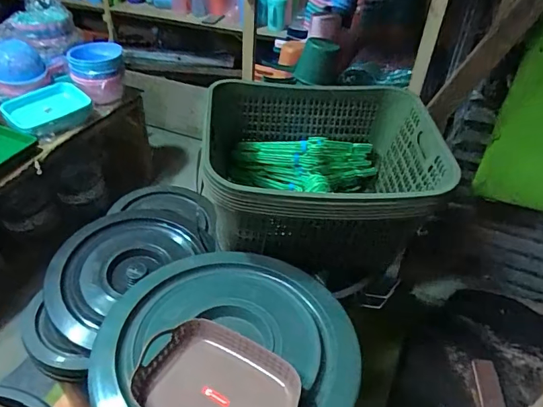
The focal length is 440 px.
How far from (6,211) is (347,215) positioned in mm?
1406

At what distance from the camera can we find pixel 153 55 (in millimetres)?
2377

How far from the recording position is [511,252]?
62.10 inches

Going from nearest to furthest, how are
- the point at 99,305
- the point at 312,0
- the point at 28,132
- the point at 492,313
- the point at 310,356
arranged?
the point at 310,356 → the point at 99,305 → the point at 28,132 → the point at 492,313 → the point at 312,0

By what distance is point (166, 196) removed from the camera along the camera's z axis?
1431mm

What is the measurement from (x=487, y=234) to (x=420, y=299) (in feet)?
1.135

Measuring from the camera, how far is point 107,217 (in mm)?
1280

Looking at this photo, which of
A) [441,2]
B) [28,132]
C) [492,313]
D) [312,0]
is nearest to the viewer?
[441,2]

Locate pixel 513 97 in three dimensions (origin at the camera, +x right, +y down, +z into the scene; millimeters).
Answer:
(658, -289, 1226)

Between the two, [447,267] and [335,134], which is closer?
[335,134]

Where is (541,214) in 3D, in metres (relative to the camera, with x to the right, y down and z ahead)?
(0.840, 0.035, 1.404)

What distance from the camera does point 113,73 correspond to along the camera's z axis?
5.436 ft

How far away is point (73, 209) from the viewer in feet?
5.854

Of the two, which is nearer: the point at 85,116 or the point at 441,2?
the point at 441,2

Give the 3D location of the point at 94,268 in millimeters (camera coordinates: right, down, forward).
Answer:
(-483, 177, 1166)

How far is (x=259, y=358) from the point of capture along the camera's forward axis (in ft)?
2.488

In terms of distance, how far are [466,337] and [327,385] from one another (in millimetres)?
1038

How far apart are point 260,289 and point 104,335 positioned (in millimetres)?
422

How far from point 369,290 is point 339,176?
32.1 centimetres

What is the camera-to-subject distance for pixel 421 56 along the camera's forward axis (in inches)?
57.25

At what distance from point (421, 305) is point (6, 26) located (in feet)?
6.209

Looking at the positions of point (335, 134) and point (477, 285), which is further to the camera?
point (477, 285)

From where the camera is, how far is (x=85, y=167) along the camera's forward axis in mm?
1789
